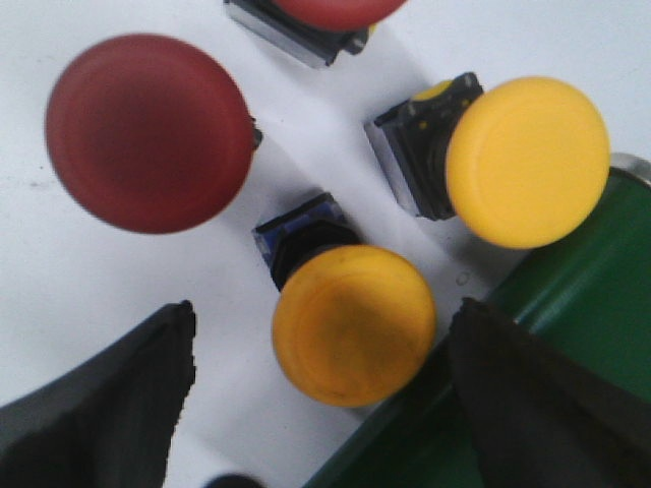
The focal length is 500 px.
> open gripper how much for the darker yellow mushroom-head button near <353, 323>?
About 1.4 inches.
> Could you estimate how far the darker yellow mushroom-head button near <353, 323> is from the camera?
About 4.4 inches.
